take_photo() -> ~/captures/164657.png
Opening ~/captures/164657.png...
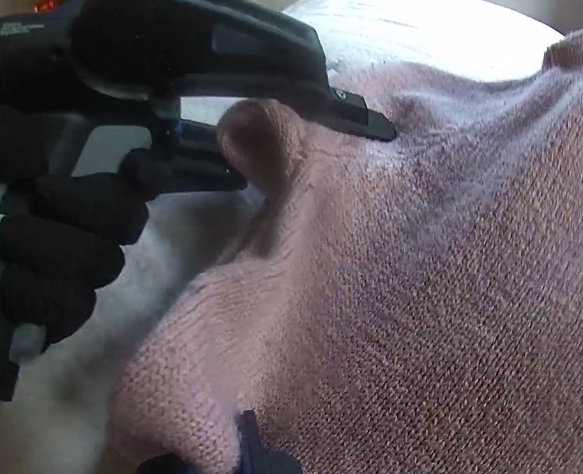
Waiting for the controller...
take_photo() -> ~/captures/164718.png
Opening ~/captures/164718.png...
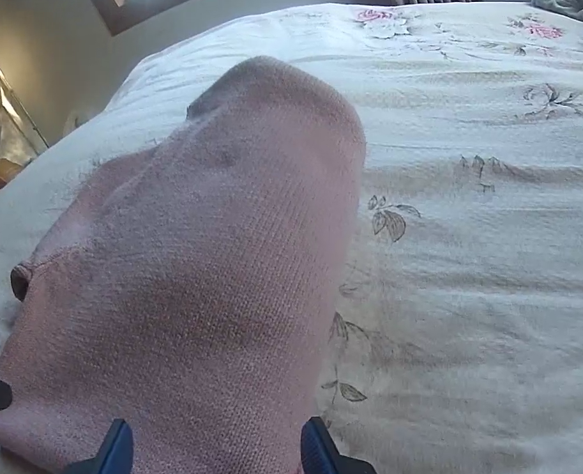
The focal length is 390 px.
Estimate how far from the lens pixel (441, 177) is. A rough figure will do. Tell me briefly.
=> Looking through the camera, pixel (441, 177) is about 29 cm away.
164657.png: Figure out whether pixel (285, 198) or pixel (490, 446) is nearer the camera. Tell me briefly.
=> Measured from the camera, the closer of pixel (490, 446) and pixel (285, 198) is pixel (490, 446).
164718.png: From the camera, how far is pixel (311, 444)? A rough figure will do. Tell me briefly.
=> The range from the camera to pixel (311, 444) is 10 cm.
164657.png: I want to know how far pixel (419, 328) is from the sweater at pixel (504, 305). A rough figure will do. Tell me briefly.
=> A straight line from pixel (419, 328) to the sweater at pixel (504, 305) would be 3 cm long.
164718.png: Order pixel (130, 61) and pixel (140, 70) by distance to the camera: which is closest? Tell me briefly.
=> In the comparison between pixel (130, 61) and pixel (140, 70), the closer to the camera is pixel (140, 70).
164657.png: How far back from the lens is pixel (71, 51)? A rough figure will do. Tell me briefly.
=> The distance from the camera to pixel (71, 51) is 10 cm.
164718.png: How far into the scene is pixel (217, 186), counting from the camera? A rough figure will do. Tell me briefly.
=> The depth of pixel (217, 186) is 20 cm.
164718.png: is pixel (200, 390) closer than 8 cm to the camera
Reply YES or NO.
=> NO
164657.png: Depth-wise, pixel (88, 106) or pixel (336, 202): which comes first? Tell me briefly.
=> Pixel (88, 106) and pixel (336, 202) differ in depth, and the closer of them is pixel (88, 106).
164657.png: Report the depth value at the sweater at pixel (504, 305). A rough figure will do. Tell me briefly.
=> Looking through the camera, the sweater at pixel (504, 305) is about 11 cm away.
